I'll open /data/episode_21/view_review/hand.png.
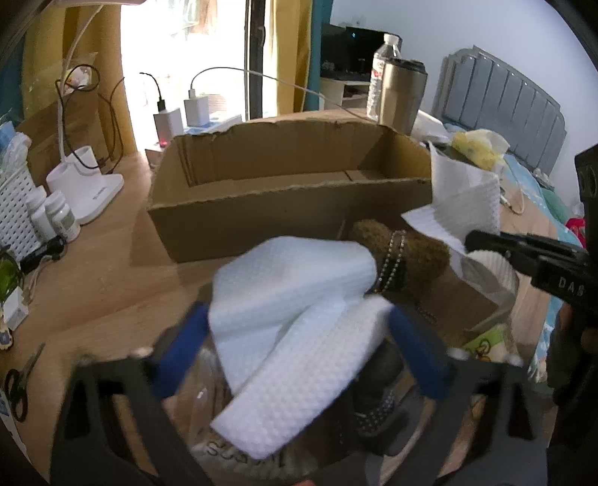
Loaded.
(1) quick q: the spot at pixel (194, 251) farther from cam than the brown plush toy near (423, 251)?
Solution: Yes.
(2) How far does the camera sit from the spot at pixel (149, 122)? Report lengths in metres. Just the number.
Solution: 1.513
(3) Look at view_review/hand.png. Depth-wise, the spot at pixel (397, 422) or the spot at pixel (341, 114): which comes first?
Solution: spot at pixel (397, 422)
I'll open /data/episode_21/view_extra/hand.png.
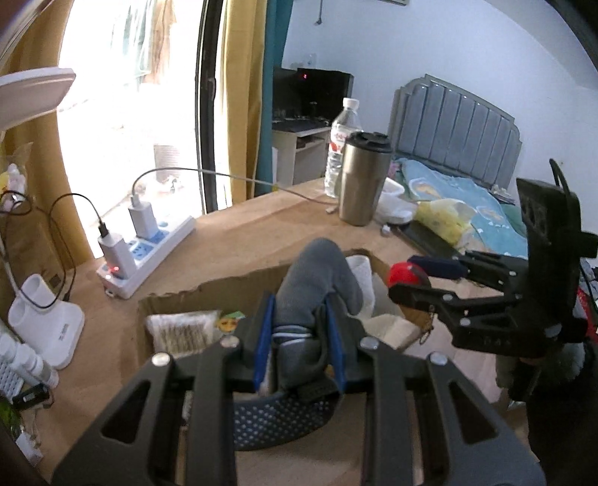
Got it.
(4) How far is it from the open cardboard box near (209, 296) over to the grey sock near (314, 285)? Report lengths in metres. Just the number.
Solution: 0.133
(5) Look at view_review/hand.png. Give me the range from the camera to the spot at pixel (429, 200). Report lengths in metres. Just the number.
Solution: 0.182
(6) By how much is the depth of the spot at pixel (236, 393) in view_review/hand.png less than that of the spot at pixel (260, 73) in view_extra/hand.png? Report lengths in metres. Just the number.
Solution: 0.701
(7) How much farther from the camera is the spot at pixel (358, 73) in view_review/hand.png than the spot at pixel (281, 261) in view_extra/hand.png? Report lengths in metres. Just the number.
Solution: 1.049
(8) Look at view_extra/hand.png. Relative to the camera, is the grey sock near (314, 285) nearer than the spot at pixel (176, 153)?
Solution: Yes.
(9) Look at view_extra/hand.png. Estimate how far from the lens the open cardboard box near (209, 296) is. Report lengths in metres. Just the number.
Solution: 0.208
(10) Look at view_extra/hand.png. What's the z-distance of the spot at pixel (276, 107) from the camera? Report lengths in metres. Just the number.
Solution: 1.400
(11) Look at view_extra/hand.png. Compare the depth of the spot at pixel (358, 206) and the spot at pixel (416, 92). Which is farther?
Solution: spot at pixel (416, 92)
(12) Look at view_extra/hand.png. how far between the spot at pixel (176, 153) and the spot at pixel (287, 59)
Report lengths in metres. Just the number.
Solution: 1.256
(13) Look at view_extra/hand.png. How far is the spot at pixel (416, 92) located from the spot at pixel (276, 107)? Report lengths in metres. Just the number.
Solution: 1.255
